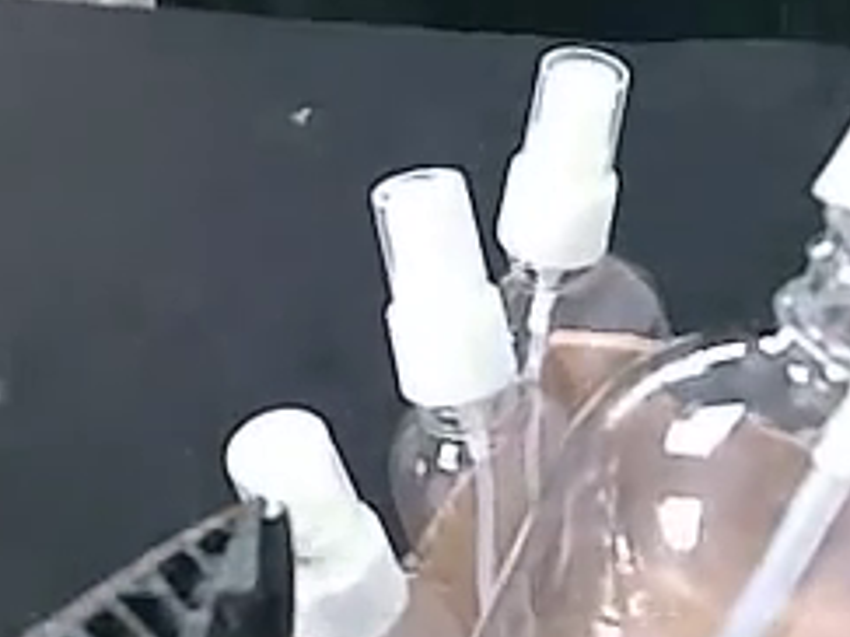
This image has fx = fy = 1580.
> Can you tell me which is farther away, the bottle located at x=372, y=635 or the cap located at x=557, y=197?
the cap
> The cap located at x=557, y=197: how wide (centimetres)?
2.0 centimetres
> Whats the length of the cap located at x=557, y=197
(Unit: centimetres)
4.4 centimetres
